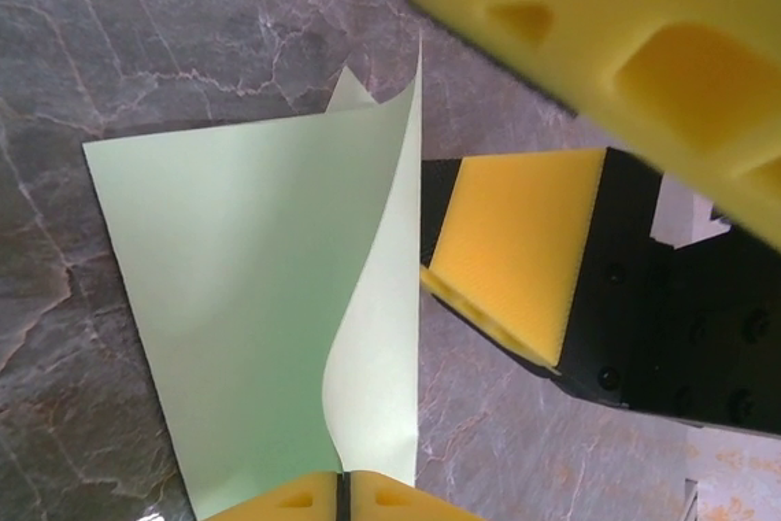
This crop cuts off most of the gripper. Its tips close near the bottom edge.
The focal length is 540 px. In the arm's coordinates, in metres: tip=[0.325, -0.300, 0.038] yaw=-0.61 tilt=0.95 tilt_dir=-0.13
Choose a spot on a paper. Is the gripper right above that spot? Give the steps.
Paper: at (265, 237)
Spot straight below the gripper: (253, 468)
Gap right in the picture ≈ 0.005 m
Gap up in the picture ≈ 0.046 m
Picture right, in the arm's axes = (cos(yaw), sin(yaw)) = (cos(-0.61), sin(-0.61)) = (0.820, -0.573)
Picture up, in the arm's axes = (-sin(yaw), cos(yaw)) = (0.573, 0.820)
Move = gap right · picture right + gap up · picture up = 0.005 · (0.820, -0.573) + 0.046 · (0.573, 0.820) = (0.030, 0.035) m
Target = tip + move = (0.325, -0.300) + (0.030, 0.035) = (0.355, -0.265) m
Length of the move = √(0.030² + 0.035²) = 0.046 m
Lined up (within 0.02 m)? 0.046 ≥ 0.02, so no
